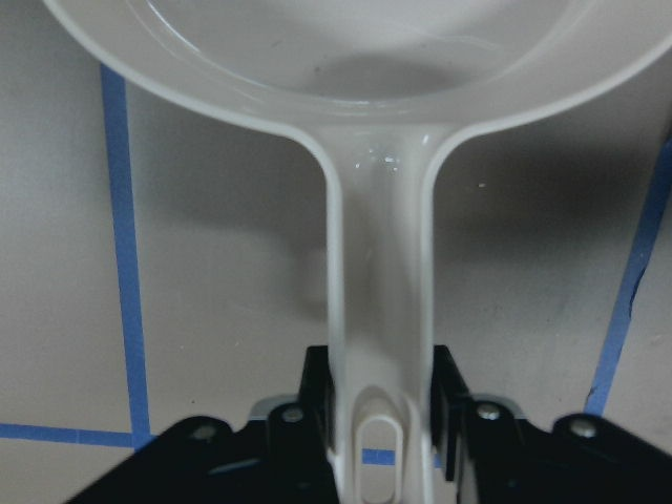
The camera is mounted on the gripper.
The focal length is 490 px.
Question: Can you tell me whether point (x=478, y=34) or point (x=142, y=288) is closer to the camera?
Answer: Point (x=478, y=34) is the nearer one.

Question: From where this photo was taken, how far away is point (x=457, y=141) in mm?
Answer: Somewhere near 139 millimeters.

Question: Tell me which of point (x=170, y=165) and point (x=171, y=461) sits nearer to the lens.
Answer: It looks like point (x=171, y=461) is nearer.

Question: How far back from the lens is point (x=458, y=254) in mm?
Answer: Roughly 226 millimeters.

Question: Point (x=458, y=254) to point (x=142, y=288), how far in mm?
Answer: The distance is about 150 millimeters.

Question: Let me know the depth of point (x=547, y=364). I need it in mm.
Answer: It's about 246 millimeters away.

Question: Tell me the distance between point (x=170, y=165) and point (x=547, y=364). I need it in mm.
Answer: Roughly 203 millimeters.

